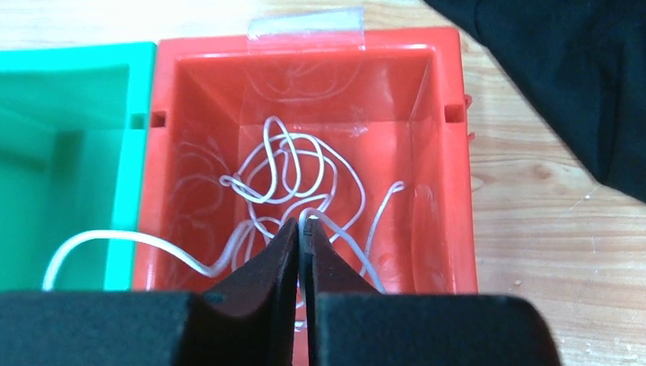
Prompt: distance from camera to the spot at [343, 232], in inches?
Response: The depth is 7.8 in.

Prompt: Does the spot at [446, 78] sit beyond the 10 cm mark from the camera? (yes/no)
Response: yes

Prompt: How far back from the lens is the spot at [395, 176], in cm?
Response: That's 21.0 cm.

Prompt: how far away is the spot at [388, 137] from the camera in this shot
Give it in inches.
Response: About 8.4 in from the camera.

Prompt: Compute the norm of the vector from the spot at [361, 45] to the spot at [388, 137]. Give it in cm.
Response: Roughly 7.9 cm in a straight line.

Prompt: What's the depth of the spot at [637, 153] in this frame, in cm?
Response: I'd say 17.2 cm.

